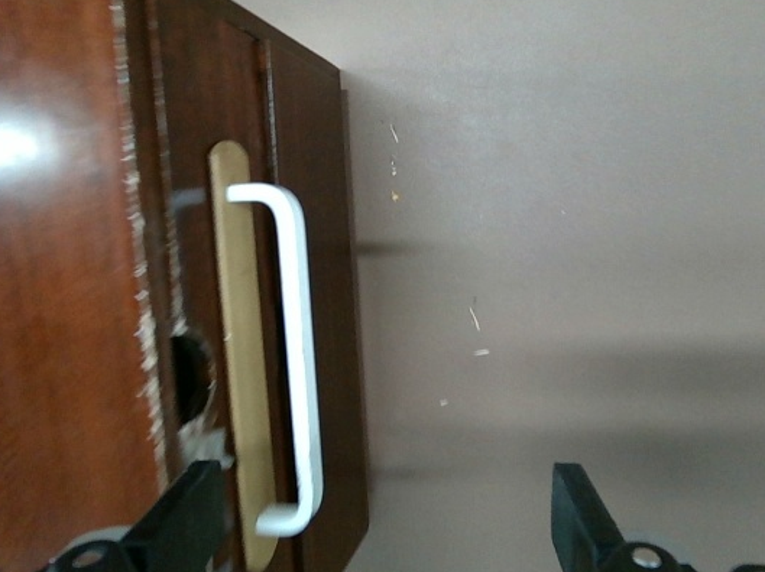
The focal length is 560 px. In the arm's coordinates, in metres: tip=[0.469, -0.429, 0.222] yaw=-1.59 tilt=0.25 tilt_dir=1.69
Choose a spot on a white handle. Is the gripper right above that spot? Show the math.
White handle: at (282, 519)
Going straight down, the gripper lands at: (491, 312)
Gap right in the image ~ -0.075 m
Gap up in the image ~ -0.064 m
Image right, in the arm's axes = (cos(yaw), sin(yaw)) = (cos(-1.59), sin(-1.59)) = (-0.019, -1.000)
Image up, in the arm's axes = (-sin(yaw), cos(yaw)) = (1.000, -0.019)
Move = gap right * image right + gap up * image up = -0.075 * (-0.019, -1.000) + (-0.064) * (1.000, -0.019) = (-0.063, 0.076) m
New position = tip + move = (0.469, -0.429) + (-0.063, 0.076) = (0.406, -0.353) m
Distance to move = sqrt((-0.063)**2 + 0.076**2) = 0.099 m
Lined up (within 0.02 m)? 0.099 >= 0.02, so no
